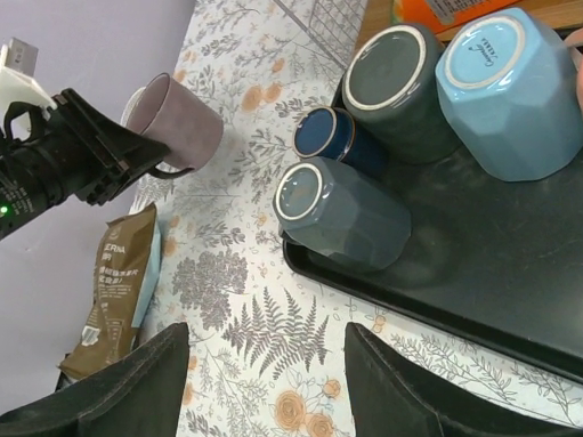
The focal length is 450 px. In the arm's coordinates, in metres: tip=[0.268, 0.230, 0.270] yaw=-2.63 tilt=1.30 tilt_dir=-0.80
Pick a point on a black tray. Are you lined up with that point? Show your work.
Black tray: pixel (516, 268)
Where the gripper would land if lowered vertically: (507, 382)
Gap right in the image ≈ 0.020 m
Gap up in the image ≈ 0.083 m
Image right, in the arm's axes = (cos(yaw), sin(yaw)) = (cos(-2.63), sin(-2.63)) = (-0.872, -0.490)
Image up, in the arm's axes = (-sin(yaw), cos(yaw)) = (0.490, -0.872)
Move = gap right × image right + gap up × image up = 0.020 × (-0.872, -0.490) + 0.083 × (0.490, -0.872) = (0.023, -0.082) m
New position = tip + move = (0.268, 0.230) + (0.023, -0.082) = (0.291, 0.148) m
Length of the move = √(0.023² + (-0.082)²) = 0.085 m
Lined up (within 0.02 m)? 0.085 ≥ 0.02, so no
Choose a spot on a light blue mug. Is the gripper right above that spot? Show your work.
Light blue mug: pixel (505, 72)
Where the gripper would land if lowered vertically: (507, 382)
Gap right in the image ≈ 0.060 m
Gap up in the image ≈ 0.166 m
Image right, in the arm's axes = (cos(yaw), sin(yaw)) = (cos(-2.63), sin(-2.63)) = (-0.872, -0.490)
Image up, in the arm's axes = (-sin(yaw), cos(yaw)) = (0.490, -0.872)
Move = gap right × image right + gap up × image up = 0.060 × (-0.872, -0.490) + 0.166 × (0.490, -0.872) = (0.029, -0.174) m
New position = tip + move = (0.268, 0.230) + (0.029, -0.174) = (0.297, 0.056) m
Length of the move = √(0.029² + (-0.174)²) = 0.176 m
Lined up (within 0.02 m)? 0.176 ≥ 0.02, so no
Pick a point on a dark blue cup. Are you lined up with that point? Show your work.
Dark blue cup: pixel (329, 132)
Where the gripper would land if lowered vertically: (507, 382)
Gap right in the image ≈ -0.086 m
Gap up in the image ≈ 0.210 m
Image right, in the arm's axes = (cos(yaw), sin(yaw)) = (cos(-2.63), sin(-2.63)) = (-0.872, -0.490)
Image up, in the arm's axes = (-sin(yaw), cos(yaw)) = (0.490, -0.872)
Move = gap right × image right + gap up × image up = -0.086 × (-0.872, -0.490) + 0.210 × (0.490, -0.872) = (0.178, -0.141) m
New position = tip + move = (0.268, 0.230) + (0.178, -0.141) = (0.446, 0.089) m
Length of the move = √(0.178² + (-0.141)²) = 0.227 m
Lined up (within 0.02 m)? 0.227 ≥ 0.02, so no
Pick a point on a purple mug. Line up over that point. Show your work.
Purple mug: pixel (163, 112)
Where the gripper would land if lowered vertically: (507, 382)
Gap right in the image ≈ -0.256 m
Gap up in the image ≈ 0.289 m
Image right, in the arm's axes = (cos(yaw), sin(yaw)) = (cos(-2.63), sin(-2.63)) = (-0.872, -0.490)
Image up, in the arm's axes = (-sin(yaw), cos(yaw)) = (0.490, -0.872)
Move = gap right × image right + gap up × image up = -0.256 × (-0.872, -0.490) + 0.289 × (0.490, -0.872) = (0.365, -0.127) m
New position = tip + move = (0.268, 0.230) + (0.365, -0.127) = (0.633, 0.103) m
Length of the move = √(0.365² + (-0.127)²) = 0.386 m
Lined up before the move (within 0.02 m)? 0.386 ≥ 0.02, so no
